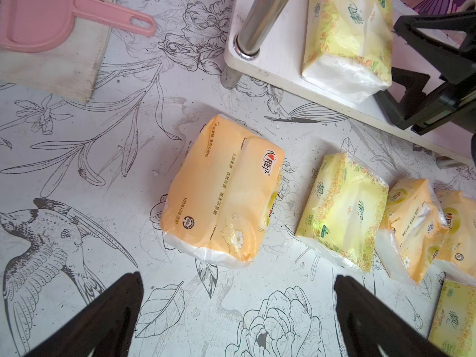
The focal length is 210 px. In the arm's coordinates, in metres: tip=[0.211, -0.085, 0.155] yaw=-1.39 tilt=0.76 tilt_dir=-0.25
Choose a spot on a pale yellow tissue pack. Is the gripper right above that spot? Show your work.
Pale yellow tissue pack: at (225, 185)
Spot straight below the gripper: (198, 251)
Error right in the image ≈ 0.024 m
Error up in the image ≈ 0.058 m
Image right, in the arm's axes = (cos(yaw), sin(yaw)) = (cos(-1.39), sin(-1.39)) = (0.180, -0.984)
Image up, in the arm's axes = (-sin(yaw), cos(yaw)) = (0.984, 0.180)
Move = error right · image right + error up · image up = 0.024 · (0.180, -0.984) + 0.058 · (0.984, 0.180) = (0.061, -0.013) m
Target = tip + move = (0.211, -0.085) + (0.061, -0.013) = (0.272, -0.098) m
Distance to move = √(0.061² + (-0.013)²) = 0.062 m
Lined up (within 0.02 m)? 0.062 ≥ 0.02, so no
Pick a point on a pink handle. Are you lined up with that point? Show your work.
Pink handle: at (108, 14)
Spot straight below the gripper: (198, 251)
Error right in the image ≈ -0.102 m
Error up in the image ≈ 0.236 m
Image right, in the arm's axes = (cos(yaw), sin(yaw)) = (cos(-1.39), sin(-1.39)) = (0.180, -0.984)
Image up, in the arm's axes = (-sin(yaw), cos(yaw)) = (0.984, 0.180)
Move = error right · image right + error up · image up = -0.102 · (0.180, -0.984) + 0.236 · (0.984, 0.180) = (0.214, 0.143) m
Target = tip + move = (0.211, -0.085) + (0.214, 0.143) = (0.425, 0.058) m
Distance to move = √(0.214² + 0.143²) = 0.257 m
Lined up (within 0.02 m)? 0.257 ≥ 0.02, so no
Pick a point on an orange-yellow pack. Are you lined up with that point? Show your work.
Orange-yellow pack: at (413, 229)
Spot straight below the gripper: (198, 251)
Error right in the image ≈ 0.319 m
Error up in the image ≈ 0.009 m
Image right, in the arm's axes = (cos(yaw), sin(yaw)) = (cos(-1.39), sin(-1.39)) = (0.180, -0.984)
Image up, in the arm's axes = (-sin(yaw), cos(yaw)) = (0.984, 0.180)
Move = error right · image right + error up · image up = 0.319 · (0.180, -0.984) + 0.009 · (0.984, 0.180) = (0.066, -0.312) m
Target = tip + move = (0.211, -0.085) + (0.066, -0.312) = (0.277, -0.397) m
Distance to move = √(0.066² + (-0.312)²) = 0.319 m
Lined up (within 0.02 m)? 0.319 ≥ 0.02, so no
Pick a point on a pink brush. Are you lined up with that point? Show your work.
Pink brush: at (25, 20)
Spot straight below the gripper: (198, 251)
Error right in the image ≈ -0.168 m
Error up in the image ≈ 0.203 m
Image right, in the arm's axes = (cos(yaw), sin(yaw)) = (cos(-1.39), sin(-1.39)) = (0.180, -0.984)
Image up, in the arm's axes = (-sin(yaw), cos(yaw)) = (0.984, 0.180)
Move = error right · image right + error up · image up = -0.168 · (0.180, -0.984) + 0.203 · (0.984, 0.180) = (0.170, 0.202) m
Target = tip + move = (0.211, -0.085) + (0.170, 0.202) = (0.381, 0.117) m
Distance to move = √(0.170² + 0.202²) = 0.264 m
Lined up (within 0.02 m)? 0.264 ≥ 0.02, so no
